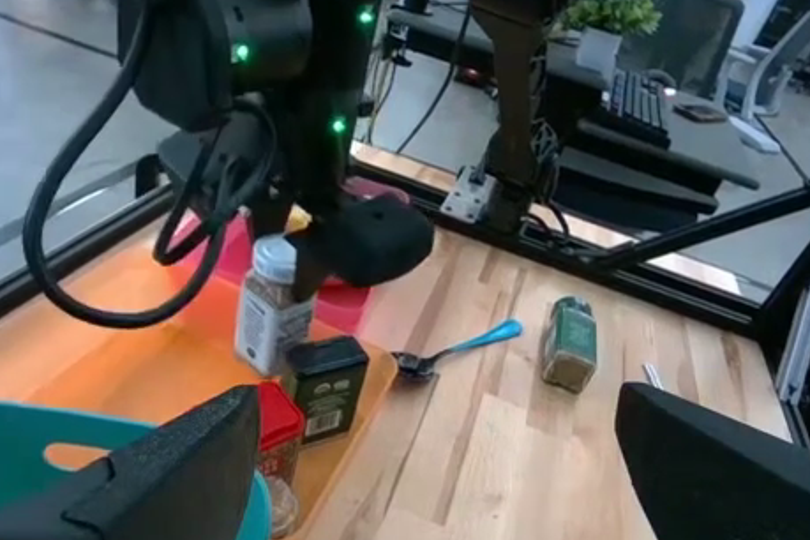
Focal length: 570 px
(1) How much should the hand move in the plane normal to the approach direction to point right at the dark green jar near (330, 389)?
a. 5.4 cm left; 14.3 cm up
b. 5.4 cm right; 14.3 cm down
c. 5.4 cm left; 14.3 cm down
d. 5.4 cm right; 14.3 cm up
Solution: c. 5.4 cm left; 14.3 cm down
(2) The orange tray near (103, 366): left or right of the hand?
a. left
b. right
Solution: a. left
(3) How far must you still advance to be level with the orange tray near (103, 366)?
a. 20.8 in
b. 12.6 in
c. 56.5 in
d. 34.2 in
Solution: b. 12.6 in
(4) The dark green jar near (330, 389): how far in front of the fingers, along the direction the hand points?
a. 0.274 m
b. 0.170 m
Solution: a. 0.274 m
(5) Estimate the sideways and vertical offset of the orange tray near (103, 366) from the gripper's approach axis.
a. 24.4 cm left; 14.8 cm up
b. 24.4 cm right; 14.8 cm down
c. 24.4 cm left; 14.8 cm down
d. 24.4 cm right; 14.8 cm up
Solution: c. 24.4 cm left; 14.8 cm down
